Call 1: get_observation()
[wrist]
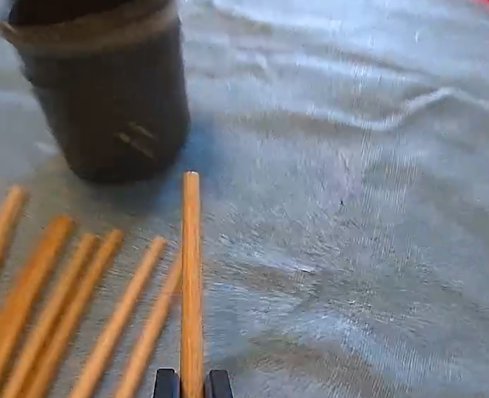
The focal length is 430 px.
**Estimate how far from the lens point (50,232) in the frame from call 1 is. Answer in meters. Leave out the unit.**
0.197

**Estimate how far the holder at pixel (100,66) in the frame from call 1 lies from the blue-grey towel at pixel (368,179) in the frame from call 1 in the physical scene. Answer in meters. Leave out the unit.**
0.144

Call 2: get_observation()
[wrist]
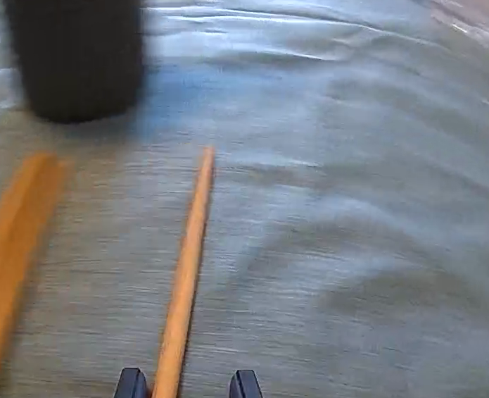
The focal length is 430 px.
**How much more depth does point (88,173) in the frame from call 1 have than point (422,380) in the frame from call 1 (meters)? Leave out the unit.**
0.049

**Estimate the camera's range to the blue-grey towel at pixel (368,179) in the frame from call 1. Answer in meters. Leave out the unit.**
0.225

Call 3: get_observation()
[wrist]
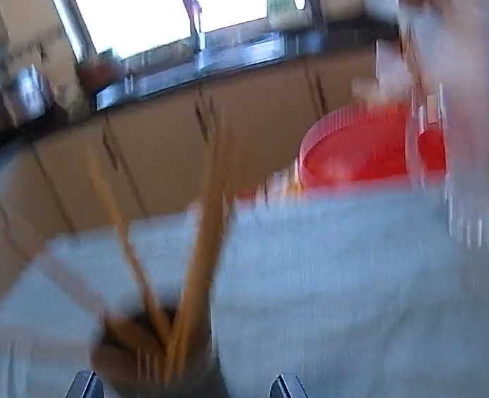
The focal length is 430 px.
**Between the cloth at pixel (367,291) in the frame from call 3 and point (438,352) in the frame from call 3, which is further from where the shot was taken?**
cloth at pixel (367,291) in the frame from call 3

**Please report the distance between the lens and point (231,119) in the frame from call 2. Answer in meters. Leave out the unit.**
0.211

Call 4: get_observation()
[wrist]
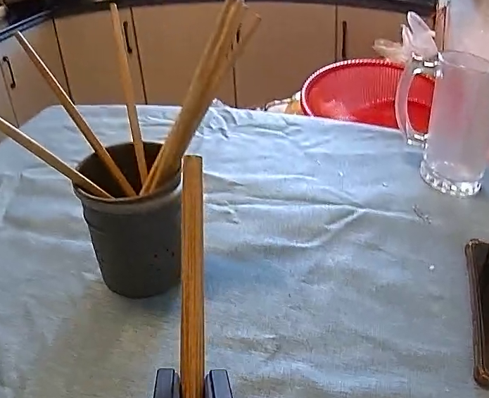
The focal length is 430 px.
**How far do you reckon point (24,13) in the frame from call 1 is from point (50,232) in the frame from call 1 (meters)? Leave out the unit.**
0.109

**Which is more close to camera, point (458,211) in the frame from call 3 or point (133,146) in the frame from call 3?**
point (458,211) in the frame from call 3

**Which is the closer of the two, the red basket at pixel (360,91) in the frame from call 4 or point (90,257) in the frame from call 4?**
point (90,257) in the frame from call 4

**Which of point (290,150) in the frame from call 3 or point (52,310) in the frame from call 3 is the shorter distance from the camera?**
point (52,310) in the frame from call 3

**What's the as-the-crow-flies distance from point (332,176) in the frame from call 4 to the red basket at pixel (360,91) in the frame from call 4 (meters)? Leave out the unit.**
0.561

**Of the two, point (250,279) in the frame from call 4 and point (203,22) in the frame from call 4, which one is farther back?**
point (203,22) in the frame from call 4

